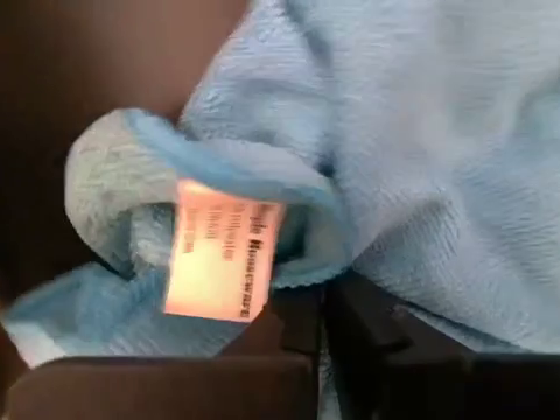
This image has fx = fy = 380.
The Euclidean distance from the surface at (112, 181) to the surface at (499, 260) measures 101mm.
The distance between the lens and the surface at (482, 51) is 89mm.
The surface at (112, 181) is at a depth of 91mm.
